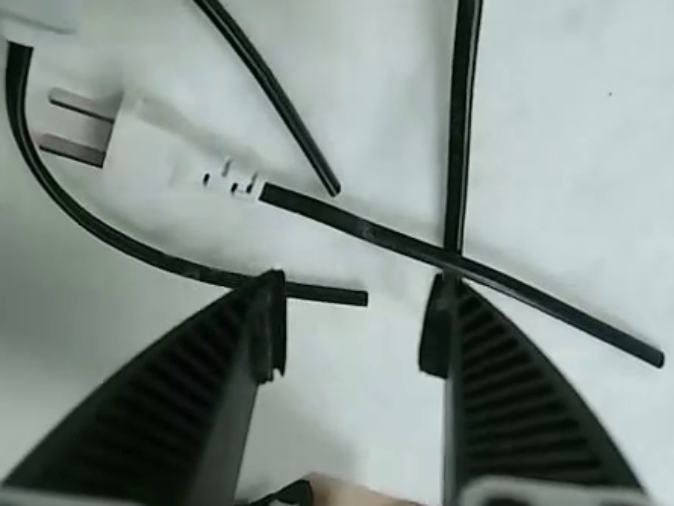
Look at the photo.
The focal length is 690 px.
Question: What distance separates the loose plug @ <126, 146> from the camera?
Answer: 15.7 cm

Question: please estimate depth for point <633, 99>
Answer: 16.2 cm

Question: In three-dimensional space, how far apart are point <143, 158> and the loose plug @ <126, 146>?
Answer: 0.5 cm

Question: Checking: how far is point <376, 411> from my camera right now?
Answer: 22.2 cm

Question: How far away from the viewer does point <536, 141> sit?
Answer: 16.8 cm

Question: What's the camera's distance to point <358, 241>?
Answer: 18.5 cm

